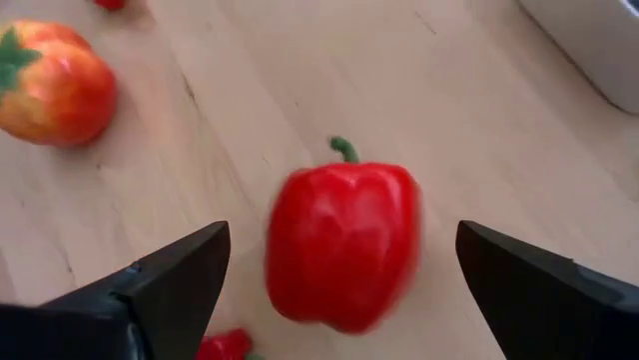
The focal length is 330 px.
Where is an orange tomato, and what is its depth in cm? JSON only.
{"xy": [58, 94], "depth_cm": 20.0}
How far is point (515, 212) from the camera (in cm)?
18.8
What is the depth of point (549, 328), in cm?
7.5
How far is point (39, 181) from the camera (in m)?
0.26
